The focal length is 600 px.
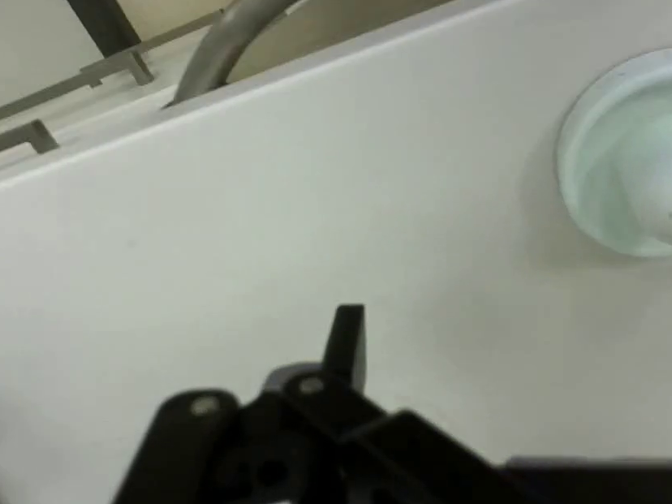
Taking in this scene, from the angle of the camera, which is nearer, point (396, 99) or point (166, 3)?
point (396, 99)

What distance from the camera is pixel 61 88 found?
645mm

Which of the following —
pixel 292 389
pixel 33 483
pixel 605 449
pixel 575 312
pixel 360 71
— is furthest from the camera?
pixel 33 483

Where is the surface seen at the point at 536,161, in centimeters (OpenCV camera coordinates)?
(10.2, -4.7, 29.5)

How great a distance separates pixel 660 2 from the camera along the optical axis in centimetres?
24.2

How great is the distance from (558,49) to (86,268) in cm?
31.0

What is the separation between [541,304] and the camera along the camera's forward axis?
13.66 inches

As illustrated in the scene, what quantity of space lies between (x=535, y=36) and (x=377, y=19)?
10.5 centimetres

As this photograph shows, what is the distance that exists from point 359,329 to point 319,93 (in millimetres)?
185

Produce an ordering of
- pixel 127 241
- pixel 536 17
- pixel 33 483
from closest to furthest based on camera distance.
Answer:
pixel 536 17 → pixel 127 241 → pixel 33 483

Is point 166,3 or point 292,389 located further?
point 166,3

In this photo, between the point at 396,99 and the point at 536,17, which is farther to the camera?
the point at 396,99

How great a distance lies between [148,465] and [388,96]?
0.760 feet

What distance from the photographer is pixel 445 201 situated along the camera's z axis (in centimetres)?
32.0

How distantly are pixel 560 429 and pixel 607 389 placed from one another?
0.050 meters

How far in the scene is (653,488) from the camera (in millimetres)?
84

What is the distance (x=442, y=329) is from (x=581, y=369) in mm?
95

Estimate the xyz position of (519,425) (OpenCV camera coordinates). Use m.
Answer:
(0.131, 0.125, 0.411)

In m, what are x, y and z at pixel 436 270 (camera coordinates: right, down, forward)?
(0.060, 0.011, 0.348)

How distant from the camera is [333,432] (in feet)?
0.327

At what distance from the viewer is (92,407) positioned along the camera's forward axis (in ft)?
1.611

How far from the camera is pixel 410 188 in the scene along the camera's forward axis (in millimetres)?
320

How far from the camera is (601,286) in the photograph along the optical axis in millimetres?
331
